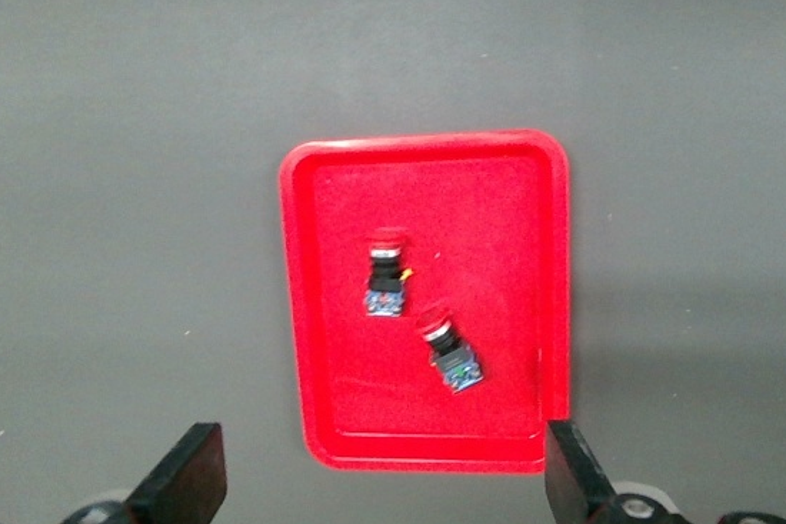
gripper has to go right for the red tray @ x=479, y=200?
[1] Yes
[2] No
[1] Yes
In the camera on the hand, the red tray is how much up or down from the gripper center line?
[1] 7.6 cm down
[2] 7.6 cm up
[2] 7.6 cm up
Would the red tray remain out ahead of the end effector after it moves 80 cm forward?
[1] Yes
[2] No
[2] No
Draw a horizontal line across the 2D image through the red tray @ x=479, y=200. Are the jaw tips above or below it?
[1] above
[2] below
[2] below
